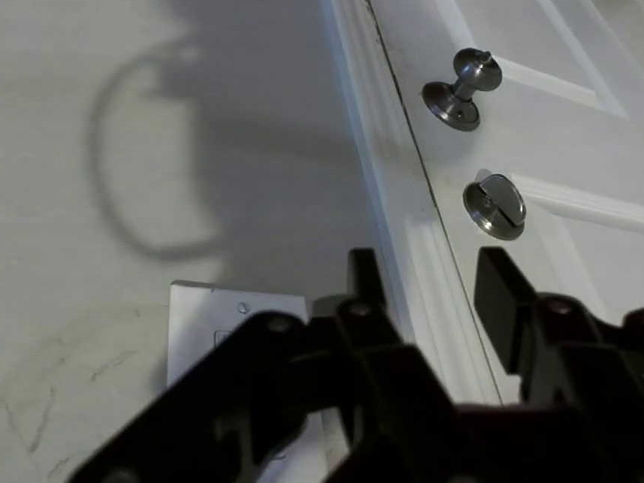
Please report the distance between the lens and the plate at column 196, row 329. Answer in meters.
0.294 m

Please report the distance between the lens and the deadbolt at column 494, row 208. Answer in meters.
0.476 m

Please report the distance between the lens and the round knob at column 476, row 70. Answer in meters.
0.520 m

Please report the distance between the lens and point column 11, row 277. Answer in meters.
0.272 m

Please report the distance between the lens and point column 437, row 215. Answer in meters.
0.450 m

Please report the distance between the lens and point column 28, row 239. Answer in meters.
0.287 m

